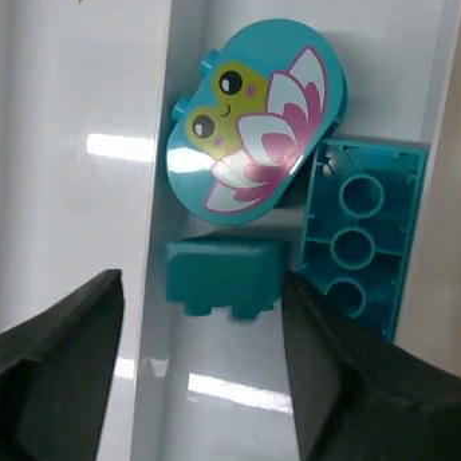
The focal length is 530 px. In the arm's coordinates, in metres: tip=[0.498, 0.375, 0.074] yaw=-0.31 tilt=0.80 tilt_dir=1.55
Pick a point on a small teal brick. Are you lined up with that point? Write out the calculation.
Small teal brick: at (225, 275)
Where the gripper would land, going straight down: (213, 274)
Gap right in the image ≈ 0.004 m
Gap up in the image ≈ 0.000 m
Image right, in the arm's axes = (cos(yaw), sin(yaw)) = (cos(-0.31), sin(-0.31)) = (0.952, -0.305)
Image up, in the arm's axes = (-sin(yaw), cos(yaw)) = (0.305, 0.952)
Move = gap right × image right + gap up × image up = 0.004 × (0.952, -0.305) + 0.000 × (0.305, 0.952) = (0.004, -0.001) m
Goal = tip + move = (0.498, 0.375) + (0.004, -0.001) = (0.502, 0.374) m
Length of the move = √(0.004² + (-0.001)²) = 0.004 m
Lined up (within 0.02 m)? 0.004 < 0.02, so yes
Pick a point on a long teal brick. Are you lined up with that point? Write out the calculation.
Long teal brick: at (359, 235)
Where the gripper would land, going straight down: (213, 274)
Gap right in the image ≈ 0.042 m
Gap up in the image ≈ 0.012 m
Image right, in the arm's axes = (cos(yaw), sin(yaw)) = (cos(-0.31), sin(-0.31)) = (0.952, -0.305)
Image up, in the arm's axes = (-sin(yaw), cos(yaw)) = (0.305, 0.952)
Move = gap right × image right + gap up × image up = 0.042 × (0.952, -0.305) + 0.012 × (0.305, 0.952) = (0.044, -0.001) m
Goal = tip + move = (0.498, 0.375) + (0.044, -0.001) = (0.542, 0.374) m
Length of the move = √(0.044² + (-0.001)²) = 0.044 m
Lined up (within 0.02 m)? 0.044 ≥ 0.02, so no
